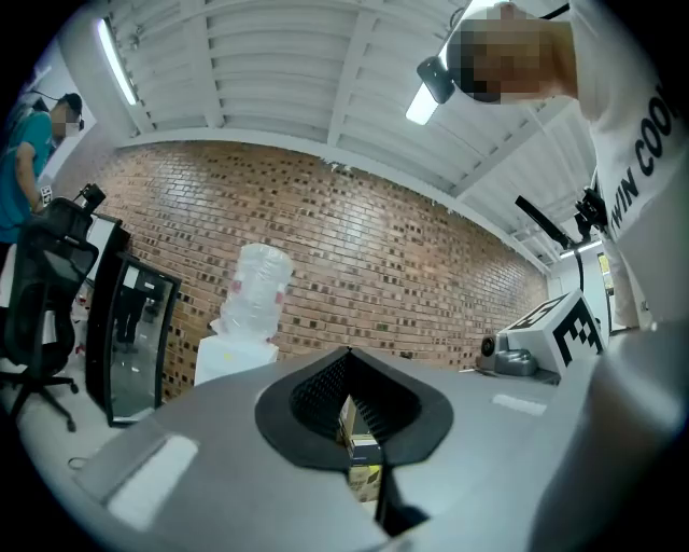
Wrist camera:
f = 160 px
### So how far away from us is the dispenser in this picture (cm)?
49.7 cm.

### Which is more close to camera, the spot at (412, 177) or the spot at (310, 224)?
The spot at (310, 224).

